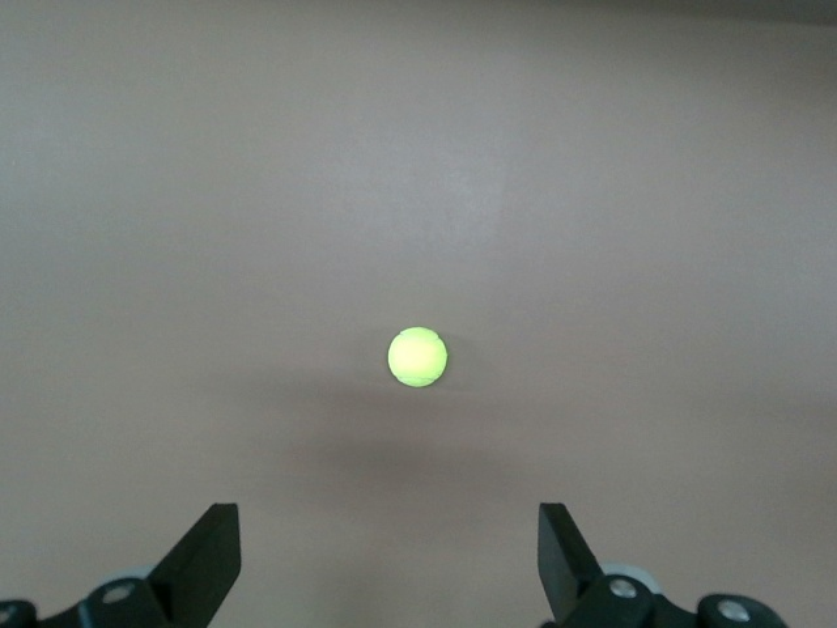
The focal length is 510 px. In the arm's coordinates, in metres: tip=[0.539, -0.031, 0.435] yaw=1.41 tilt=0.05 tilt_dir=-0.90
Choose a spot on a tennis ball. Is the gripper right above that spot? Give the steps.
Tennis ball: pixel (416, 356)
Going straight down, the gripper lands at: (424, 332)
Offset right in the picture ~ -0.008 m
Offset up in the picture ~ -0.025 m
Picture right, in the arm's axes = (cos(yaw), sin(yaw)) = (cos(1.41), sin(1.41)) = (0.160, 0.987)
Picture up, in the arm's axes = (-sin(yaw), cos(yaw)) = (-0.987, 0.160)
Move = offset right * picture right + offset up * picture up = -0.008 * (0.160, 0.987) + (-0.025) * (-0.987, 0.160) = (0.023, -0.012) m
New position = tip + move = (0.539, -0.031) + (0.023, -0.012) = (0.562, -0.043) m
Distance to move = sqrt(0.023**2 + (-0.012)**2) = 0.026 m
Lined up (within 0.02 m)? 0.026 >= 0.02, so no
